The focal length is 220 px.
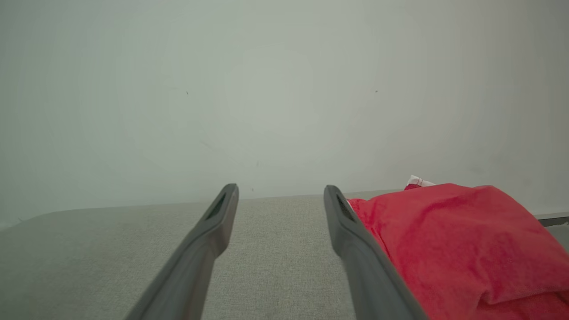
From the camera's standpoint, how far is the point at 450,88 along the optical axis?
0.633m

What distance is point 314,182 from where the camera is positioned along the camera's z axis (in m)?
0.751

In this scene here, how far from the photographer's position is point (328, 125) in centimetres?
68.3

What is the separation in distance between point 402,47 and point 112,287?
82.1cm

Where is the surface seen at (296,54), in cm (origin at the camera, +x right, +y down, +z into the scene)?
(3.7, -34.7, 62.5)

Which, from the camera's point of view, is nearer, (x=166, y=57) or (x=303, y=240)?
(x=303, y=240)

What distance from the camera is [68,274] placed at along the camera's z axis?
32.0cm

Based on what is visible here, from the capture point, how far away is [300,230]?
0.361m

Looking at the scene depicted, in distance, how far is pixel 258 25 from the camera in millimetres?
605

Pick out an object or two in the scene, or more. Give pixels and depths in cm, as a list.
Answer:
- garment (449, 239): 23.3 cm

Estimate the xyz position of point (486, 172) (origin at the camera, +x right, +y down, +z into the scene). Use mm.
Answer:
(678, -16, 717)

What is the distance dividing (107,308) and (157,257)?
3.46 inches

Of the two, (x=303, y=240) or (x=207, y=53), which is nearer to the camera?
(x=303, y=240)

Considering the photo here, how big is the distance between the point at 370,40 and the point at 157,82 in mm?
630

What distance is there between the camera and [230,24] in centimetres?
60.6

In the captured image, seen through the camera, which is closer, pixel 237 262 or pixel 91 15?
pixel 237 262

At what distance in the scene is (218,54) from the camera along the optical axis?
2.071 feet

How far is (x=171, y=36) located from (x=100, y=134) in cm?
40.1
